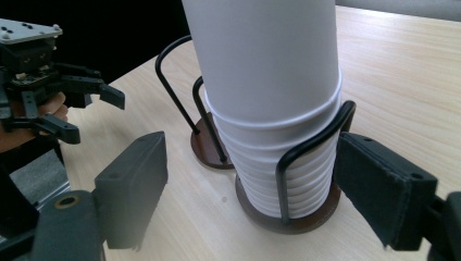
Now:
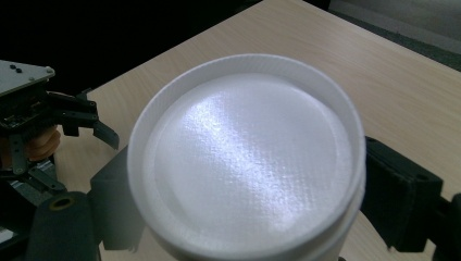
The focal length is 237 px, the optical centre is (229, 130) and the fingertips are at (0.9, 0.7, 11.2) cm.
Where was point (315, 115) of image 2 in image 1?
out of view
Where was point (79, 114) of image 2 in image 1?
[85, 79]
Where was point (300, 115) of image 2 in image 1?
out of view
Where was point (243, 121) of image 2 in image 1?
out of view
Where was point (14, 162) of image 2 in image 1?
[28, 110]
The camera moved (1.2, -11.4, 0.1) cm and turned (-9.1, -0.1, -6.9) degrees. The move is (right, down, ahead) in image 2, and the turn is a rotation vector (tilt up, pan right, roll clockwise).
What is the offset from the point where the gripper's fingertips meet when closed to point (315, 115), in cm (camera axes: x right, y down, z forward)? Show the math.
Match in image 1: out of view, so can't triangulate
Depth by eye ≈ 7.9 cm
Right of the camera = (x - centre x) × depth / focal length = (315 - 229) × 7.9 / 237 = 2.9 cm
Down from the camera = (y - centre y) × depth / focal length = (115 - 130) × 7.9 / 237 = -0.5 cm
Offset = (right, down, depth) - fingertips = (2.9, -0.5, 7.9) - (0.9, 0.7, 11.2) = (2.0, -1.2, -3.3) cm
Between the fingers? no
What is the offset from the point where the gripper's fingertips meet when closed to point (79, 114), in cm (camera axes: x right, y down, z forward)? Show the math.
Match in image 1: (85, 79)
Lens distortion: small
With the camera's turn undone = (85, 79) rotated by (9.1, 0.1, 6.9) degrees = (88, 20)
Parallax in y = 20 - 114 = -94 px
Pixels from centre = 20 - 130 = -110 px
Depth = (focal length × move down - pixels from centre × move ahead) / parallax = (237 × (-11.4) - (-110) × 0.1) / (-94) = (-2701.8 - (-11)) / (-94) = -2690.8 / (-94) = 28.6 cm
Right of the camera ≈ -18.3 cm
Down from the camera ≈ -1.9 cm
Offset = (right, down, depth) - fingertips = (-18.3, -1.9, 28.6) - (0.9, 0.7, 11.2) = (-19.2, -2.6, 17.4) cm
Between the fingers? no
